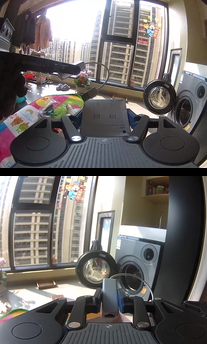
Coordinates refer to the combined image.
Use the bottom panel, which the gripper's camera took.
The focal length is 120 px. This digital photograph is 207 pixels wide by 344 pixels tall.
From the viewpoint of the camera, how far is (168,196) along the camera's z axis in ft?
3.959

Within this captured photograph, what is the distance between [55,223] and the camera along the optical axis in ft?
5.657

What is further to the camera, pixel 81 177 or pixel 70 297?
pixel 81 177

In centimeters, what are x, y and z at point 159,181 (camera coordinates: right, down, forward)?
(81.1, -117.9, 130.8)

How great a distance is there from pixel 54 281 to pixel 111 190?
1702 mm

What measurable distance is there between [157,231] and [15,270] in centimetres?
199.3

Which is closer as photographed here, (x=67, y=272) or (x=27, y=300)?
(x=27, y=300)

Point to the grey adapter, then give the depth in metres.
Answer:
[109, 296], 0.127 metres

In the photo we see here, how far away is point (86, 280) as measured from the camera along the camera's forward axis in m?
1.404

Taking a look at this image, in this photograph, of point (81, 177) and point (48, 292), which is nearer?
point (48, 292)

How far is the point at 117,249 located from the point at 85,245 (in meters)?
0.875

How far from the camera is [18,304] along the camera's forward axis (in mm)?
1057

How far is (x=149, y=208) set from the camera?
1.596 m

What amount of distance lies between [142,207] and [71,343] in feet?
5.845

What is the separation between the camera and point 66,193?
167.2cm

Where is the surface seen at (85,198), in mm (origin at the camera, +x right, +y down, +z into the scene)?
(-332, -1126, 1916)

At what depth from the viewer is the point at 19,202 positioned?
1.247 m

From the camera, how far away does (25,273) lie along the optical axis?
1529mm
